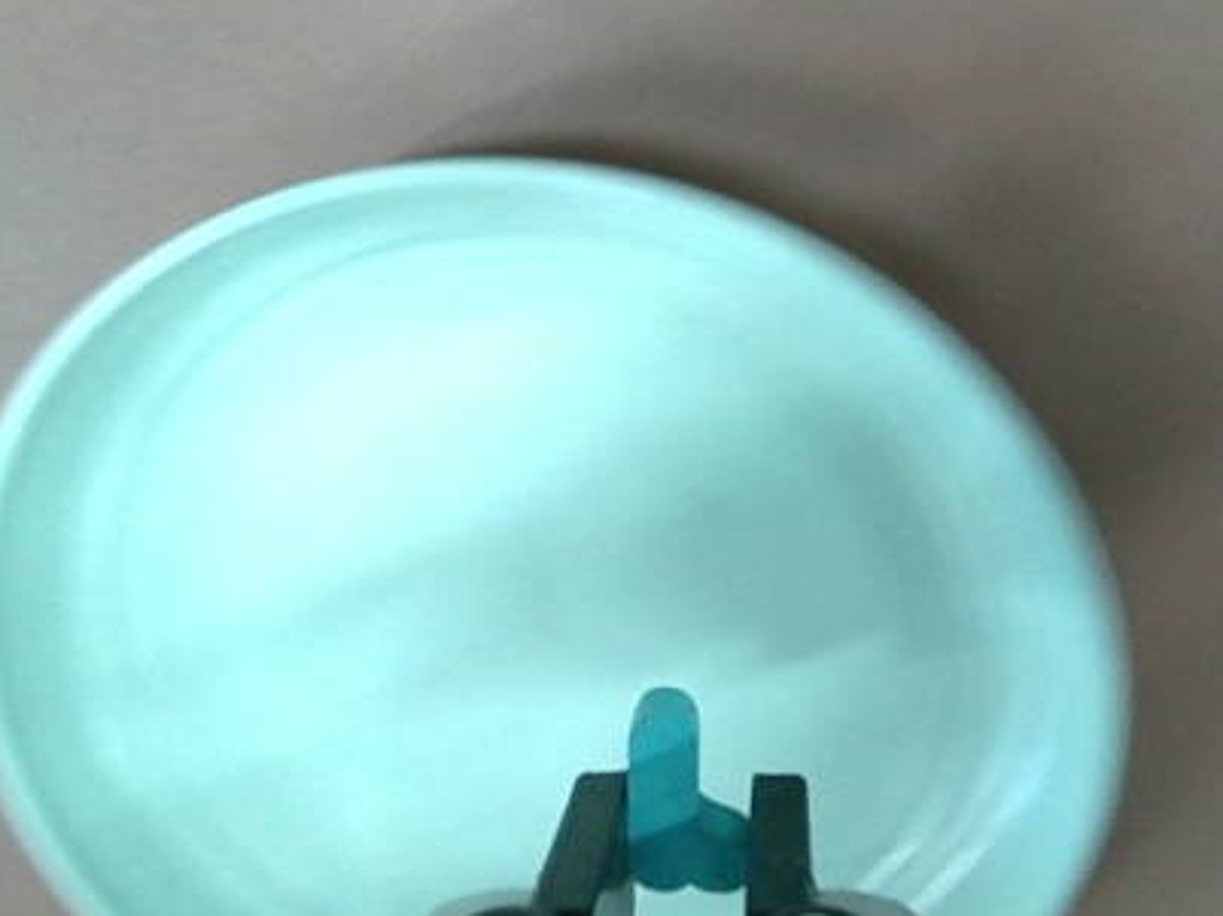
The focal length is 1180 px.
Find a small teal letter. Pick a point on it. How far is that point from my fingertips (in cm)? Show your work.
Where the fingertips would meet: at (686, 842), depth ~ 16.4 cm
Small teal letter: at (670, 792), depth ~ 15.4 cm
Ahead = object depth - fingertip depth = 15.4 - 16.4 = -1.0 cm
Right of the fingertips ~ -0.1 cm
Down from the fingertips ~ -1.1 cm
Distance = sqrt(ahead**2 + right**2 + down**2) = sqrt((-1.0)**2 + (-0.1)**2 + (-1.1)**2) = 1.5 cm
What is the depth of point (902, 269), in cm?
19.6
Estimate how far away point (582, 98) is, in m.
0.189
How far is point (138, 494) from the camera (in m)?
0.207
